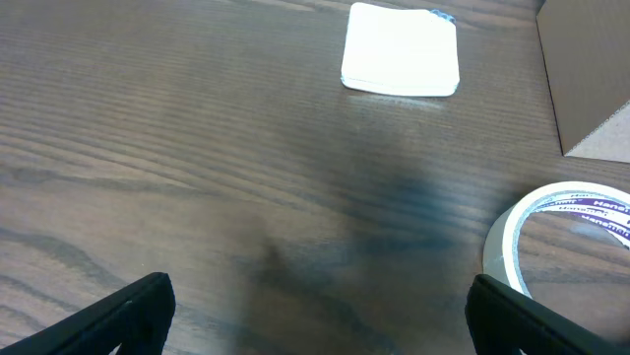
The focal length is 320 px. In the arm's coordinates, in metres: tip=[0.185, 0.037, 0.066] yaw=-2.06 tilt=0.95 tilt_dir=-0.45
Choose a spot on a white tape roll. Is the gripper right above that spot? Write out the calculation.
White tape roll: at (594, 201)
Where the gripper would land: (323, 315)
Error right in the image ≈ 0.141 m
Error up in the image ≈ 0.054 m
Image right, in the arm's axes = (cos(yaw), sin(yaw)) = (cos(-2.06), sin(-2.06)) = (-0.470, -0.883)
Image up, in the arm's axes = (-sin(yaw), cos(yaw)) = (0.883, -0.470)
Move = error right × image right + error up × image up = 0.141 × (-0.470, -0.883) + 0.054 × (0.883, -0.470) = (-0.019, -0.150) m
Target = tip + move = (0.185, 0.037) + (-0.019, -0.150) = (0.166, -0.113) m
Distance to move = √((-0.019)² + (-0.150)²) = 0.151 m
Lined up (within 0.02 m)? 0.151 ≥ 0.02, so no
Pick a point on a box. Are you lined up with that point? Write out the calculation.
Box: at (583, 25)
Where the gripper would land: (323, 315)
Error right in the image ≈ 0.159 m
Error up in the image ≈ 0.161 m
Image right, in the arm's axes = (cos(yaw), sin(yaw)) = (cos(-2.06), sin(-2.06)) = (-0.470, -0.883)
Image up, in the arm's axes = (-sin(yaw), cos(yaw)) = (0.883, -0.470)
Move = error right × image right + error up × image up = 0.159 × (-0.470, -0.883) + 0.161 × (0.883, -0.470) = (0.067, -0.216) m
Target = tip + move = (0.185, 0.037) + (0.067, -0.216) = (0.252, -0.179) m
Distance to move = √(0.067² + (-0.216)²) = 0.226 m
Lined up (within 0.02 m)? 0.226 ≥ 0.02, so no
